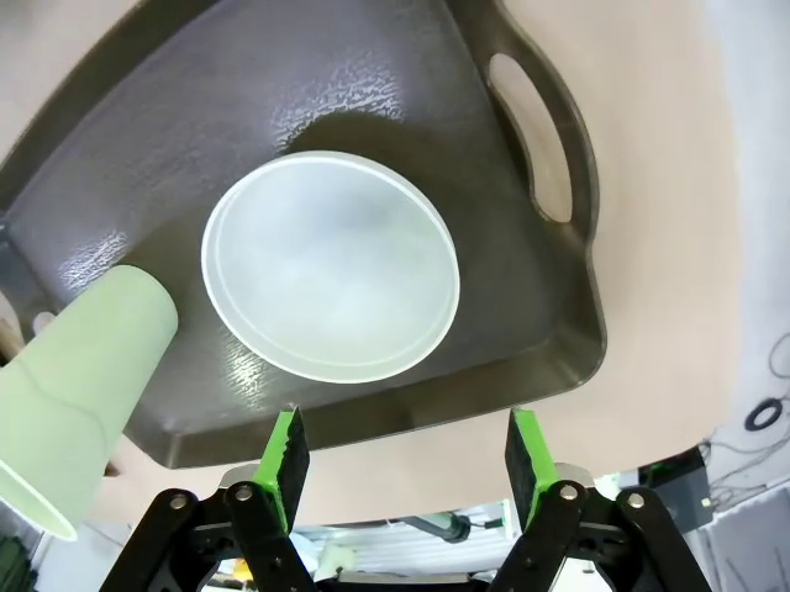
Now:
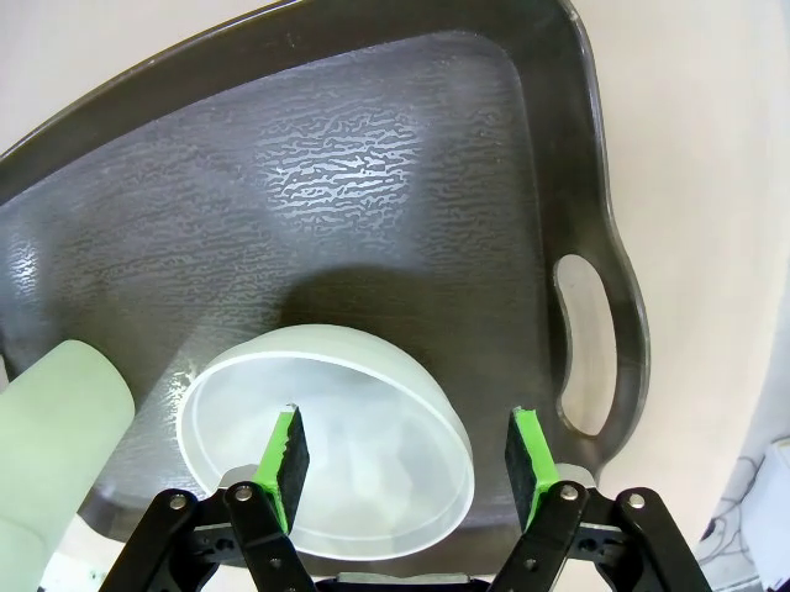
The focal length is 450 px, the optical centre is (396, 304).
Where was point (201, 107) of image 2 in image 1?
[184, 33]
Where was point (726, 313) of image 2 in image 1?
[666, 93]
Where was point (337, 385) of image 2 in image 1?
[338, 224]
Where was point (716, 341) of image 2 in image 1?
[667, 121]
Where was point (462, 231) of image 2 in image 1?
[402, 63]
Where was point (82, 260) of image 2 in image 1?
[111, 189]
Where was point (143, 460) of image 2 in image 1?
[195, 369]
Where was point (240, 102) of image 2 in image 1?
[211, 20]
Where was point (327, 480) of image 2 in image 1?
[348, 316]
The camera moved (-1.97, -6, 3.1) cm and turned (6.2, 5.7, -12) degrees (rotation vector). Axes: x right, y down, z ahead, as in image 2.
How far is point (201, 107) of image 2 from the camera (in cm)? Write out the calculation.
Same point in image 1: (184, 33)
Lens distortion: too large to triangulate
Depth by eye ≈ 14.9 cm
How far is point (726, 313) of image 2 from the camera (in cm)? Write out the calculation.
Same point in image 1: (666, 93)
Lens distortion: too large to triangulate
Depth by eye ≈ 16.7 cm
